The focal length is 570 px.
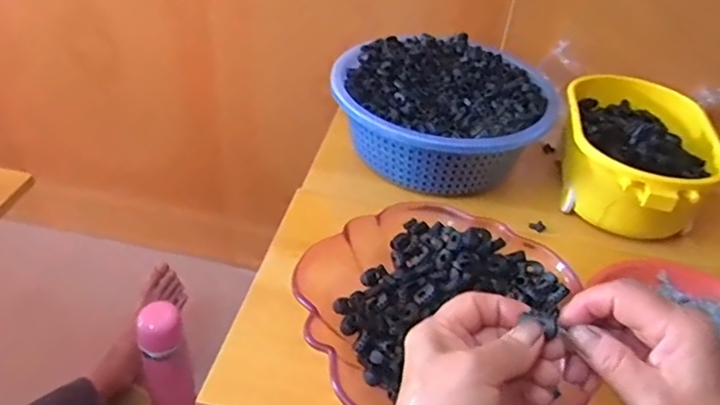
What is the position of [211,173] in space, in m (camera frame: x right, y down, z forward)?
(-0.276, -0.054, 1.064)

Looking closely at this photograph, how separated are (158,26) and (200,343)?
0.550 metres

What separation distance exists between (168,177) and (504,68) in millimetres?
666

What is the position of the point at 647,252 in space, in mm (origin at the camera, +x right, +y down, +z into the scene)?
(321, 56, 645)

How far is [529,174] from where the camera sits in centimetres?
78.2

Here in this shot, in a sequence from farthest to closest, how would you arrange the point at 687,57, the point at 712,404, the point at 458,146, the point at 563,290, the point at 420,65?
the point at 687,57
the point at 420,65
the point at 458,146
the point at 563,290
the point at 712,404

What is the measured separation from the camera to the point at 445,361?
0.304 meters

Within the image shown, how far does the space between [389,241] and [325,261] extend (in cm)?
8.1

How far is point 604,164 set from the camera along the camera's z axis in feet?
1.998

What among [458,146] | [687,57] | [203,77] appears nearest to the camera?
[458,146]

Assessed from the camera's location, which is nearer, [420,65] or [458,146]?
[458,146]

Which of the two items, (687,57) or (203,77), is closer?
(203,77)

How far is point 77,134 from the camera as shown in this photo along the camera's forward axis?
3.540ft

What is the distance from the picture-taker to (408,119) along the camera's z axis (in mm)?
674

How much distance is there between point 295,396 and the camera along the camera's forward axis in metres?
0.485

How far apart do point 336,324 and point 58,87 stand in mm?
807

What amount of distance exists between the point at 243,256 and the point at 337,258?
64.2cm

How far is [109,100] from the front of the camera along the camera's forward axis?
3.374 ft

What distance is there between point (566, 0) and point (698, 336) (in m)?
0.897

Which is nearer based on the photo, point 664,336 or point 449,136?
point 664,336

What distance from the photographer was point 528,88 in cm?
70.2

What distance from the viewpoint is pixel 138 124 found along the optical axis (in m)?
1.037

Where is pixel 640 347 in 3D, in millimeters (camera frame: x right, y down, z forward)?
(161, 83, 334)
